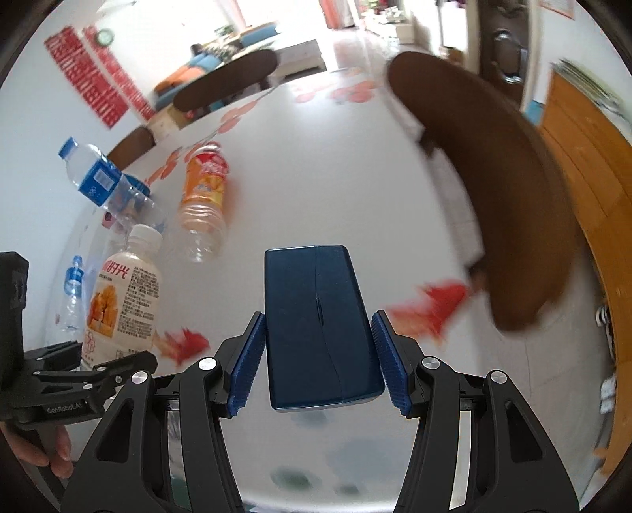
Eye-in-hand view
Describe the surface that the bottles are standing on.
A white table with red fish designs
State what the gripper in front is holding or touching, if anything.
A dark blue rectangular case
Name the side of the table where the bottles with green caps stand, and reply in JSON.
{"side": "left", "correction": "The bottles there do not have green caps; the visible caps include white and blue ones."}
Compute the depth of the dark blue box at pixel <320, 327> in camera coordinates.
That's 11.2 centimetres.
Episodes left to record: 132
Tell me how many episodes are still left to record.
There are 132 episodes left to record.
